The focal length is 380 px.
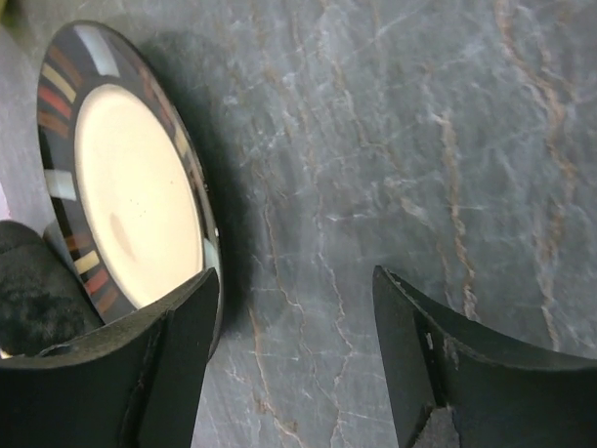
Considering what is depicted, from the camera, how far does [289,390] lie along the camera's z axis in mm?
213

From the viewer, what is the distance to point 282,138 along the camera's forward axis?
167 millimetres

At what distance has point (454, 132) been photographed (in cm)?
11.9

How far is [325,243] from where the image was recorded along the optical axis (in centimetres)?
16.7

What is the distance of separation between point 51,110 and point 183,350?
0.801 ft

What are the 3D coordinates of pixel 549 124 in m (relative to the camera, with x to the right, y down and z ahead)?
(0.068, -0.027, 0.102)

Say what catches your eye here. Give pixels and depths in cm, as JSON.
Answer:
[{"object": "striped plate", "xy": [60, 100], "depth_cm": 25.6}]

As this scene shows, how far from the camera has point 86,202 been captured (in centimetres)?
29.7

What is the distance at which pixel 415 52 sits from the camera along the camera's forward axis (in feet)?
0.396

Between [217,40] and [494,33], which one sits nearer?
[494,33]

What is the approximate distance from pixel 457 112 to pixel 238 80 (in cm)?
10.1

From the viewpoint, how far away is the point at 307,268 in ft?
0.585

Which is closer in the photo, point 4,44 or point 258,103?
point 258,103

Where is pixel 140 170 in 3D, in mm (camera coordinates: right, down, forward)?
(-98, -33, 236)

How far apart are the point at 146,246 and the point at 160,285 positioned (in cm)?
2.8

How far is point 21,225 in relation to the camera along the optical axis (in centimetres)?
42.7

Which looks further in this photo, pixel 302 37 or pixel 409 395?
pixel 302 37

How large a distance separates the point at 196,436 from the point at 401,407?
0.271 m
